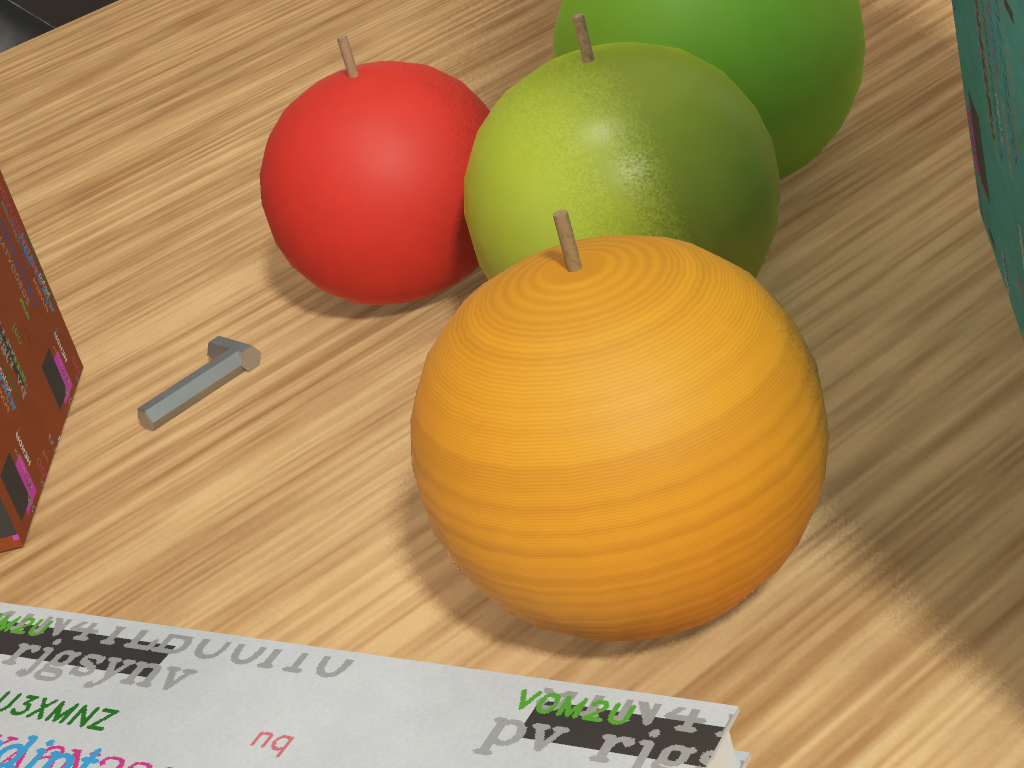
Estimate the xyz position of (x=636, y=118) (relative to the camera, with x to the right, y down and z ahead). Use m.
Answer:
(0.025, -0.054, 0.366)

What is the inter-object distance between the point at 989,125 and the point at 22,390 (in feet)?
0.73

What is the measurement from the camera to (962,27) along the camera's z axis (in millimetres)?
377

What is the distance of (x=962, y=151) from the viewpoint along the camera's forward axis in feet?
1.47

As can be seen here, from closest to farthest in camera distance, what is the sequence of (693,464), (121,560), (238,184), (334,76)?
(693,464), (121,560), (334,76), (238,184)

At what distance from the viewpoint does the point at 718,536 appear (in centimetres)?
28.1

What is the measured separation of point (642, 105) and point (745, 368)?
10.2cm

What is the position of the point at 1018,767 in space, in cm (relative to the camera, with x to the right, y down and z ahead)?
(7.5, 5.7, 26.5)

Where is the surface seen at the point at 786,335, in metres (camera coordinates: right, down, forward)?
(0.045, -0.008, 0.293)

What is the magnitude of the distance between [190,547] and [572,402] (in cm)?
13.1

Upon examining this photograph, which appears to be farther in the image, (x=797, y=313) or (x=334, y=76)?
(x=334, y=76)

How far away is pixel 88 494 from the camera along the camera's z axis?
40.9 centimetres

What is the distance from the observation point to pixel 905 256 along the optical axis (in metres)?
0.41

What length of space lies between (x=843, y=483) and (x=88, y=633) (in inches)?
5.72

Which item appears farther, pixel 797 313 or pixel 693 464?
pixel 797 313

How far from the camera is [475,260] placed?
1.440 ft

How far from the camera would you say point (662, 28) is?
0.42 metres

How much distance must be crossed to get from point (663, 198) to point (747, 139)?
2.6cm

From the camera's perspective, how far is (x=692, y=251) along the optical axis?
30.0 centimetres

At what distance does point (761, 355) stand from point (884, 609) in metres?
0.05

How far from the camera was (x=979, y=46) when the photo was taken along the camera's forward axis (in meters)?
0.35

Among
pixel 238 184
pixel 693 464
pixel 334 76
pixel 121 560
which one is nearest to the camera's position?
pixel 693 464
